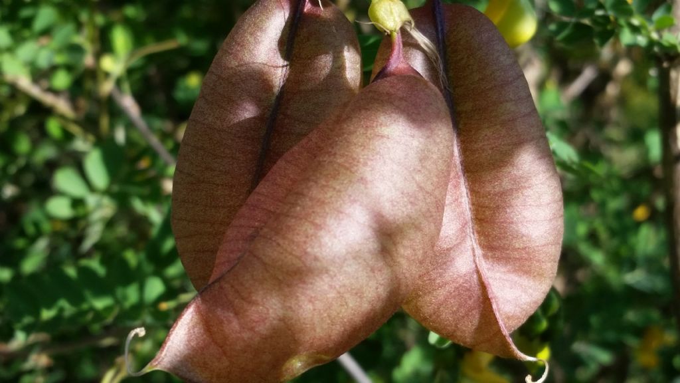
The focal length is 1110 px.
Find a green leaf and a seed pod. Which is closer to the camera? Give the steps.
Green leaf: at (96, 169), depth ≈ 29.7 cm
Seed pod: at (325, 242), depth ≈ 16.4 cm
Compare the depths: 16.4 < 29.7
Answer: seed pod
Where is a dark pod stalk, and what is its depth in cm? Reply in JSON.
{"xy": [396, 60], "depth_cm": 17.9}
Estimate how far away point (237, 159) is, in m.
0.185
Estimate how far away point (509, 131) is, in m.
0.181
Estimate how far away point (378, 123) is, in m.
0.170
